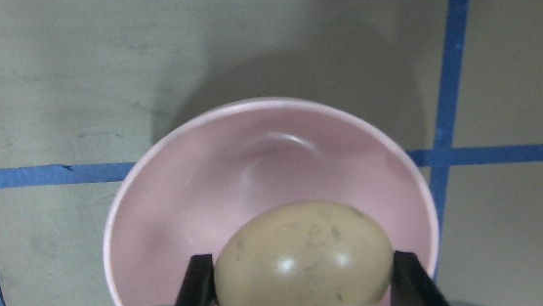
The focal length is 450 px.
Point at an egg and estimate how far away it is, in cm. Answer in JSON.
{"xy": [303, 274], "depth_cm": 12.9}
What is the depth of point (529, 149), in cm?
23.2
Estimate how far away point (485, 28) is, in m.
0.21
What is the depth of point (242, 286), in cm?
13.1
